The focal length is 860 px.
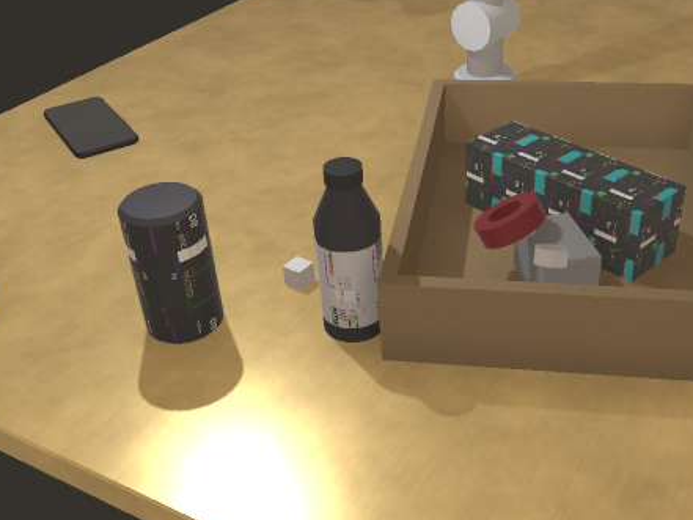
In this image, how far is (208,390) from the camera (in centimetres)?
67.5

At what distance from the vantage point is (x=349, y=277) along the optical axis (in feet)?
2.212

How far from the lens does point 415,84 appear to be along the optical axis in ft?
3.789

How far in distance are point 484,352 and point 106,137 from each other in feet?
1.964

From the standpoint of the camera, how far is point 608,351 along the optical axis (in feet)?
2.109

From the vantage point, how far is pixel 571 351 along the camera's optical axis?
64.9 cm

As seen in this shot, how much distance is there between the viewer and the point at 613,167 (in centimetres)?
77.9

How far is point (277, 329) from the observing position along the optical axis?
0.733 metres

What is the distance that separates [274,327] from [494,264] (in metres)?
0.210

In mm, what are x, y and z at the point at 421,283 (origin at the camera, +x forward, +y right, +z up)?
(645, 57, -18)

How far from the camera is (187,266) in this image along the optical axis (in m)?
0.684

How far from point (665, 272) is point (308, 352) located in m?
0.326

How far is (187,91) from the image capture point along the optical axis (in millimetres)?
1180

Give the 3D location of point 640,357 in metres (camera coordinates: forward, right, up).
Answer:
(0.640, 0.221, -0.074)

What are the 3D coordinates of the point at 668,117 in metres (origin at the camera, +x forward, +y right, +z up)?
(0.929, 0.353, 0.157)
